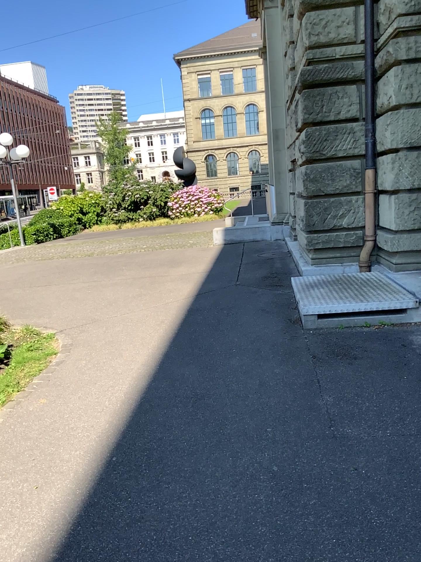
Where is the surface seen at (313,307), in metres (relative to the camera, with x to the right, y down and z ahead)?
(1.07, 0.33, 4.78)

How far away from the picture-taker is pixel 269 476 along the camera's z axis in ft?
7.97

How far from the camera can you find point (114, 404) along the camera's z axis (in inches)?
134

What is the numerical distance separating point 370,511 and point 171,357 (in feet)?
7.88

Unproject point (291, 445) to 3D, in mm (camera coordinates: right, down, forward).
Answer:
(473, 984, 2684)

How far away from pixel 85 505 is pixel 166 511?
1.42 feet

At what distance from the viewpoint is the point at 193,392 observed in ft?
11.4

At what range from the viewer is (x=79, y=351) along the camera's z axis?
181 inches

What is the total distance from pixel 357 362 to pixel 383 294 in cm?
142

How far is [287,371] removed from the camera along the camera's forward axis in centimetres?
370

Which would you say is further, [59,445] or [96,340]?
[96,340]

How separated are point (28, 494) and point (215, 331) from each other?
2.59 metres

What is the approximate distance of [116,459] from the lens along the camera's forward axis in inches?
107

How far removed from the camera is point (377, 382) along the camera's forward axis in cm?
336

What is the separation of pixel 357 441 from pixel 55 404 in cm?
218

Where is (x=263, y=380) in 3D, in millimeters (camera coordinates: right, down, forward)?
(414, 810, 3594)

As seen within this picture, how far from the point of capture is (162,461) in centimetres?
265

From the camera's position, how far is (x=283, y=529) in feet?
6.77

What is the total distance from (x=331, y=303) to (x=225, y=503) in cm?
297
